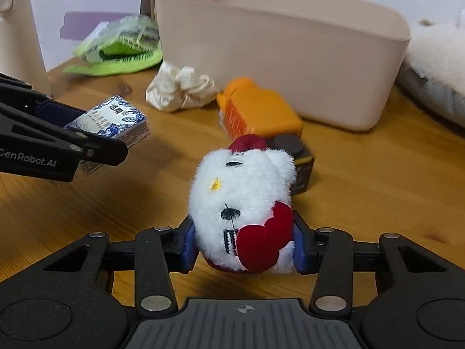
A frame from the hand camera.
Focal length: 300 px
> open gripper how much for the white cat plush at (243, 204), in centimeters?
Looks like 4.3 cm.
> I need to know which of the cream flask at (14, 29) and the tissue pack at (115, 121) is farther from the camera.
The cream flask is farther.
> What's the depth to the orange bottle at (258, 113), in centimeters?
Around 24.1 cm.
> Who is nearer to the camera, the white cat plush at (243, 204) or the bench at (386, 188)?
That's the white cat plush.
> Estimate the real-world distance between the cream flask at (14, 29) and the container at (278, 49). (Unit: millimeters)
309 mm
